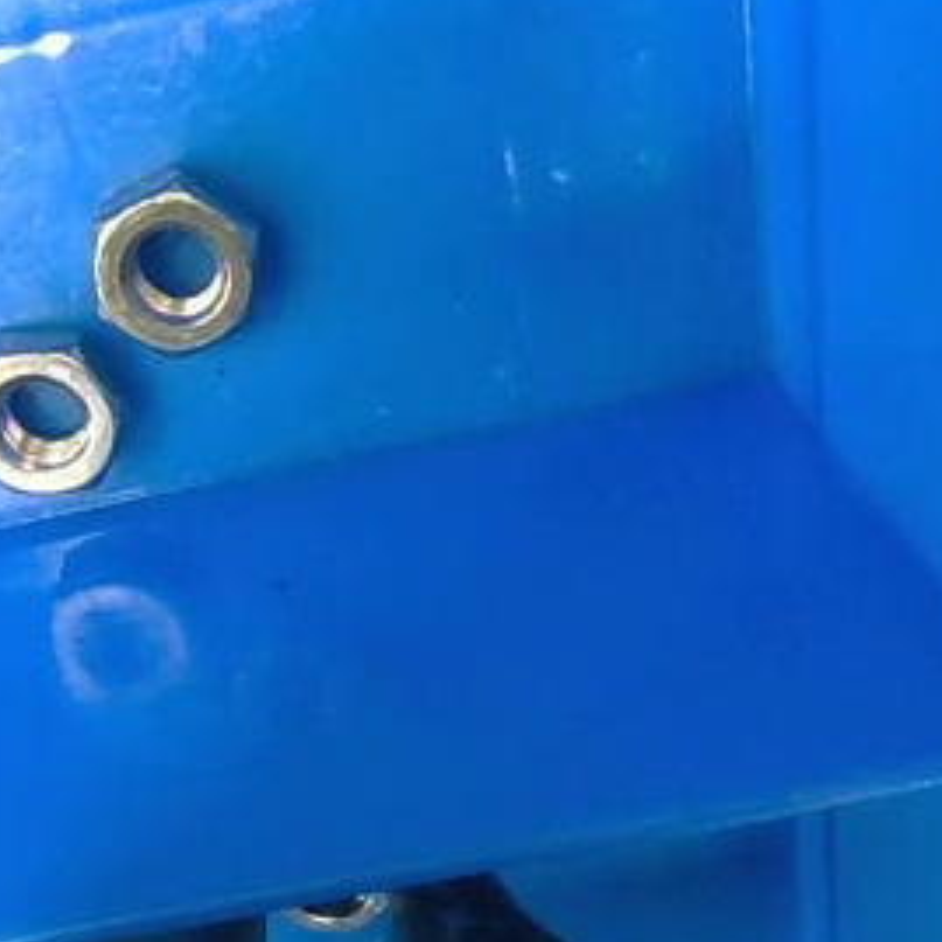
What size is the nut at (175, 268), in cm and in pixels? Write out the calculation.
Actual size ≈ 1.5 cm
Edge pixels: (175, 173), (175, 351)
Apparent size = 351 − 173 = 178 px
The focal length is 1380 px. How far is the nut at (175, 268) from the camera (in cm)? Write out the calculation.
Depth = focal length × actual size ÷ apparent size = 1380 × 1.5 ÷ 178 = 11.6 cm
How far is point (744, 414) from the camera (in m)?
0.120
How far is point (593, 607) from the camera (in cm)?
10.2
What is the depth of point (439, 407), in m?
0.127
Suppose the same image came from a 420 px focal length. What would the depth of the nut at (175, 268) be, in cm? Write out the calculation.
Depth = focal length × actual size ÷ apparent size = 420 × 1.5 ÷ 178 = 3.5 cm
